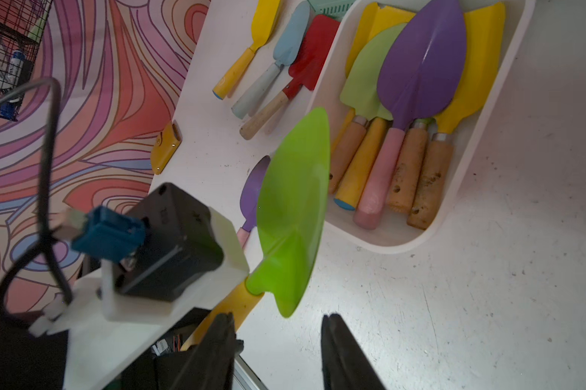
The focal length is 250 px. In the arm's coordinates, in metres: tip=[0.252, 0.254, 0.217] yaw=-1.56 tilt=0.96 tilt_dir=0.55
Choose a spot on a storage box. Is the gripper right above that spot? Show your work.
Storage box: at (509, 54)
Where the gripper would land: (406, 295)
Gap right in the image ≈ 0.107 m
Gap up in the image ≈ 0.162 m
Image right, in the arm's axes = (cos(yaw), sin(yaw)) = (cos(-1.56), sin(-1.56)) = (0.011, -1.000)
Image up, in the arm's axes = (-sin(yaw), cos(yaw)) = (1.000, 0.011)
Move = gap right × image right + gap up × image up = 0.107 × (0.011, -1.000) + 0.162 × (1.000, 0.011) = (0.163, -0.105) m
Goal = tip + move = (0.252, 0.254) + (0.163, -0.105) = (0.415, 0.149) m
Length of the move = √(0.163² + (-0.105)²) = 0.194 m
Lined up (within 0.02 m)? 0.194 ≥ 0.02, so no
